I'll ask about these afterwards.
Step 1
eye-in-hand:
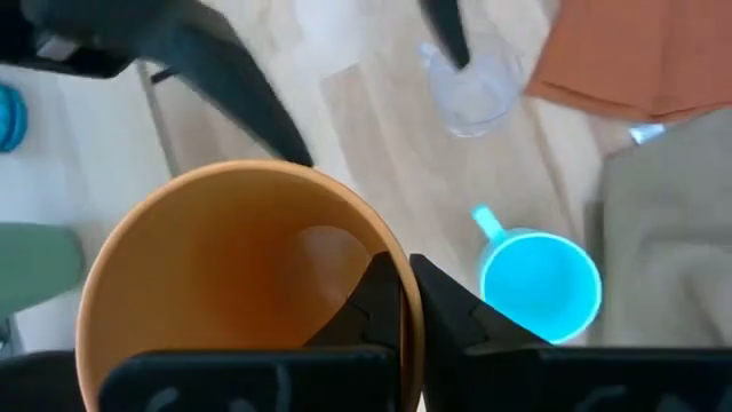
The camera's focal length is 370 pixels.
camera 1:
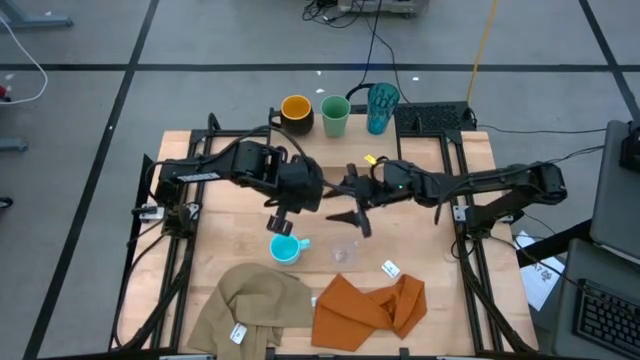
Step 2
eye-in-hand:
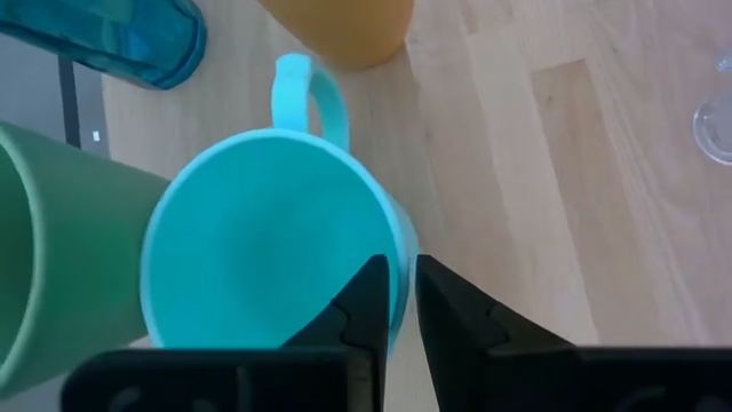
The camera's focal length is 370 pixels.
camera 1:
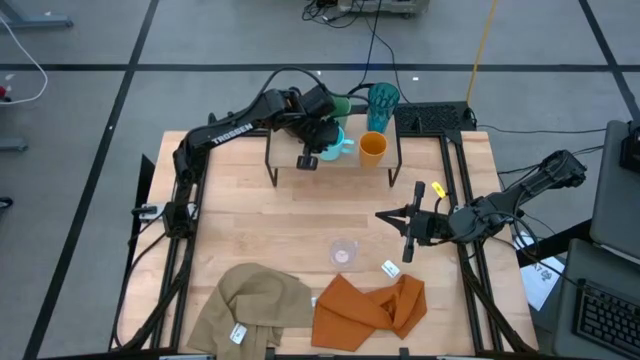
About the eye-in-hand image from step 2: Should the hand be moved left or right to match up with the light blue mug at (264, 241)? left
